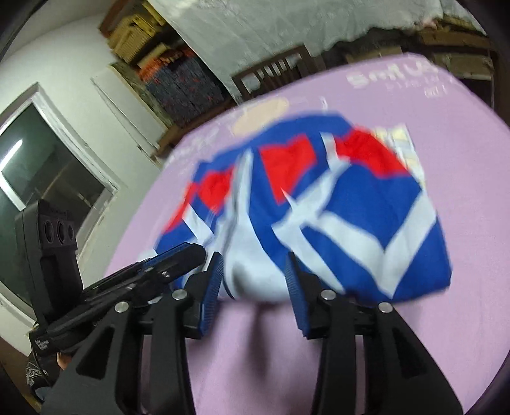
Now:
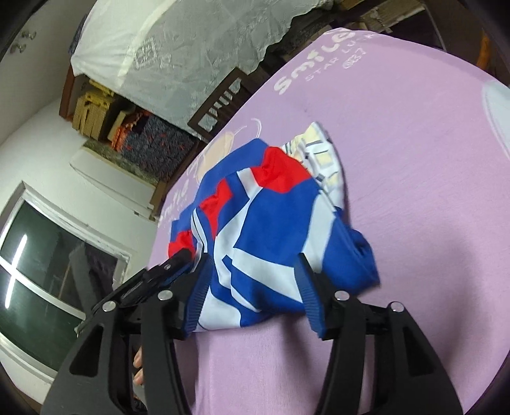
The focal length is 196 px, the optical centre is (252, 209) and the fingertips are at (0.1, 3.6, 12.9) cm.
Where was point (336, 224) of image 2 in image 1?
[437, 225]
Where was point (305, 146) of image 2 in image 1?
[392, 141]
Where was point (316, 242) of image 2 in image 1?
[411, 235]
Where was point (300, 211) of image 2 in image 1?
[400, 199]
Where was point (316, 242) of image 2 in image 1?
[411, 236]
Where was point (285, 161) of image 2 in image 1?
[380, 146]
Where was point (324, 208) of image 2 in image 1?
[427, 205]
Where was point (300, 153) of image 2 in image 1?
[389, 146]
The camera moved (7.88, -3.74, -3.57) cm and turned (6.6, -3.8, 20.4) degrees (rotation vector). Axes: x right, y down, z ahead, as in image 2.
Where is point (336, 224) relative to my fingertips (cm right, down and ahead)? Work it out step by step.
In image 1: (437, 225)
Lens distortion: too large to triangulate
Depth by eye ≈ 12.3 cm
Right of the camera ≈ 5.6 cm
Down from the camera ≈ 1.0 cm
Offset = (right, down, depth) − fingertips = (5.6, 1.0, 12.3) − (0.1, 3.6, 12.9) = (5.5, -2.6, -0.6) cm
Between the fingers? no
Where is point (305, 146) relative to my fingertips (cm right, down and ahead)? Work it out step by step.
In image 1: (392, 141)
Lens distortion: too large to triangulate
Depth by eye ≈ 20.4 cm
Right of the camera ≈ 5.8 cm
Down from the camera ≈ -6.9 cm
Offset = (right, down, depth) − fingertips = (5.8, -6.9, 20.4) − (0.1, 3.6, 12.9) = (5.7, -10.5, 7.5) cm
Between the fingers? no
